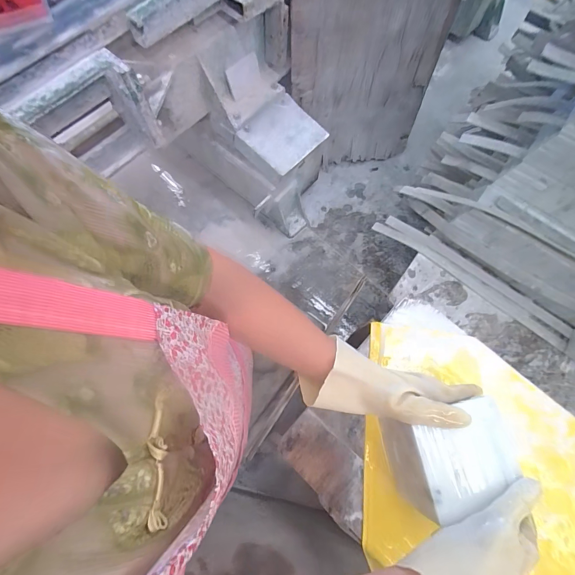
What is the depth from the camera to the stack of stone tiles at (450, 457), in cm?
35.4
